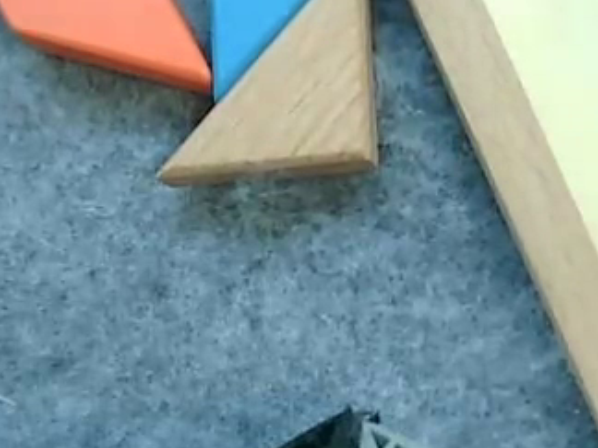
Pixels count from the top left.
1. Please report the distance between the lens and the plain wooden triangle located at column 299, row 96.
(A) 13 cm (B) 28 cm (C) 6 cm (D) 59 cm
(A)
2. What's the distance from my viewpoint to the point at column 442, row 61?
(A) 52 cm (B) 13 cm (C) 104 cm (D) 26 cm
(B)
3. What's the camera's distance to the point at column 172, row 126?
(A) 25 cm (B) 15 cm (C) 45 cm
(B)
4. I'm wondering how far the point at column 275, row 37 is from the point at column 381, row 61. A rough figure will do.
2 cm
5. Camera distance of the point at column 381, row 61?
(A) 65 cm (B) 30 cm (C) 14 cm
(C)
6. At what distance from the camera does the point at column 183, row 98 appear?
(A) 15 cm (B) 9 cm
(A)
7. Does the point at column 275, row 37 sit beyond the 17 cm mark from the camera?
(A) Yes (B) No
(B)
